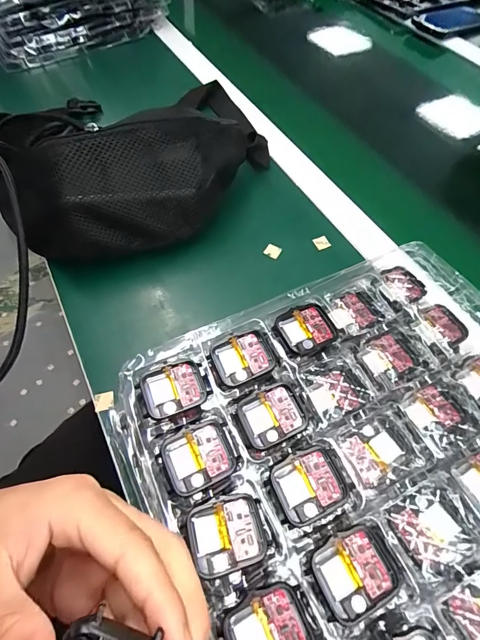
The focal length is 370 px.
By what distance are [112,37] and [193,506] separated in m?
0.703

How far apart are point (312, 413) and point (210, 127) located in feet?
0.980

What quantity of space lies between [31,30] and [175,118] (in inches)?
15.24

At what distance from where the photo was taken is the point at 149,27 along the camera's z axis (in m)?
0.615

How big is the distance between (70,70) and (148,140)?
15.38 inches

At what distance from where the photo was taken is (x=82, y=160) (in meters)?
0.320

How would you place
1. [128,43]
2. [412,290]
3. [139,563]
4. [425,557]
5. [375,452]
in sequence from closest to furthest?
[139,563], [425,557], [375,452], [412,290], [128,43]

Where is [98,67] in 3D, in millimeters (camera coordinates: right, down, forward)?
(-228, -407, 582)

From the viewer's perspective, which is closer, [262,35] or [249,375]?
[249,375]

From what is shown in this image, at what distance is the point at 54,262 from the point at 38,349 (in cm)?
83.5

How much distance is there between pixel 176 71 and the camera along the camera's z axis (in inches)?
22.77

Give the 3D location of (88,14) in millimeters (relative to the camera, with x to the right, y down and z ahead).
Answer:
(-235, -473, 556)

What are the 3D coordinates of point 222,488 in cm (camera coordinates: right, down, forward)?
(-1.1, 10.5, 23.6)

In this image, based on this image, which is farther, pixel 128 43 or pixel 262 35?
pixel 262 35

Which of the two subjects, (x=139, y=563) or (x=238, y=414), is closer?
(x=139, y=563)

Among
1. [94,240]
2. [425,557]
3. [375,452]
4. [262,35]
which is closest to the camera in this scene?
[425,557]

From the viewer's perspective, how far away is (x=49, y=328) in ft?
3.672

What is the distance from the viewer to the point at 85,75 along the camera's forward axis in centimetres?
58.9

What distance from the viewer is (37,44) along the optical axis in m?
0.547

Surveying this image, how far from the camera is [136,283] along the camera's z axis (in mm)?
393

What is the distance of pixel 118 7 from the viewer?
0.568m

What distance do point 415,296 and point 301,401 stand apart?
0.142 meters

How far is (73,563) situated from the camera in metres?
0.189
